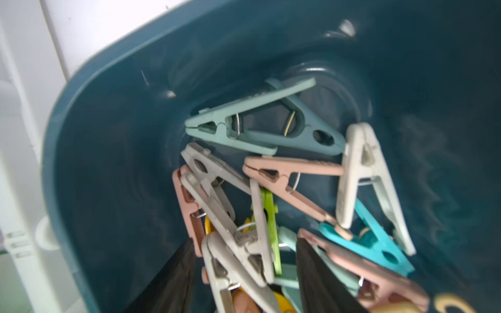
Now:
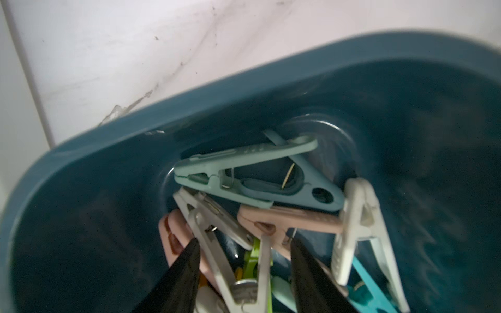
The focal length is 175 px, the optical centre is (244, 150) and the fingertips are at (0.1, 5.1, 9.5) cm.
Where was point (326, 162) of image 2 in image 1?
[328, 113]
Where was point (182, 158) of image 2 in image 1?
[192, 115]
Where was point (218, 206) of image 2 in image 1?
[222, 161]
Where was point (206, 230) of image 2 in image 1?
[213, 183]
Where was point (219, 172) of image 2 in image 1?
[225, 119]
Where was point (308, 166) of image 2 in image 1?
[308, 110]
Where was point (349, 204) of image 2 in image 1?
[350, 147]
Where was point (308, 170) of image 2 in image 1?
[307, 113]
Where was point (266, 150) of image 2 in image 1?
[267, 93]
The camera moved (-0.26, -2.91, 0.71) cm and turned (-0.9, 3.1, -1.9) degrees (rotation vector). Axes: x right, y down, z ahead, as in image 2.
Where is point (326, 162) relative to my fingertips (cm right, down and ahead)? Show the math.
Same point in image 1: (328, 113)
Lens distortion: small
Without the rotation = (328, 113) rotated by (0.9, -3.1, 1.9) degrees = (318, 114)
Disparity in y = 114 - 162 = -48 px
Pixels from centre = 114 - 150 = -36 px
Depth = (focal length * move down - pixels from centre * move ahead) / disparity = (175 * (-2.91) - (-36) * 0.71) / (-48) = (-509.25 - (-25.56)) / (-48) = -483.69 / (-48) = 10.1 cm
Right of the camera = (x - centre x) * depth / focal length = (326 - 244) * 10.1 / 175 = 4.7 cm
Down from the camera = (y - centre y) * depth / focal length = (162 - 150) * 10.1 / 175 = 0.7 cm
From the fingertips = (right, down, depth) - fingertips = (4.7, 0.7, 10.1) - (0.1, 5.1, 9.5) = (4.6, -4.4, 0.6) cm
Would closing now pinch that exact spot? no
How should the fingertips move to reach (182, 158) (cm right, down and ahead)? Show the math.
Same point in image 1: (192, 115)
Lens distortion: small
Without the rotation = (192, 115) rotated by (0.9, -3.1, 1.9) degrees = (183, 110)
Disparity in y = 110 - 158 = -48 px
Pixels from centre = 110 - 150 = -40 px
Depth = (focal length * move down - pixels from centre * move ahead) / disparity = (175 * (-2.91) - (-40) * 0.71) / (-48) = (-509.25 - (-28.4)) / (-48) = -480.85 / (-48) = 10.0 cm
Right of the camera = (x - centre x) * depth / focal length = (182 - 244) * 10.0 / 175 = -3.5 cm
Down from the camera = (y - centre y) * depth / focal length = (158 - 150) * 10.0 / 175 = 0.5 cm
From the fingertips = (right, down, depth) - fingertips = (-3.5, 0.5, 10.0) - (0.1, 5.1, 9.5) = (-3.6, -4.6, 0.5) cm
Would closing now pinch that exact spot? no
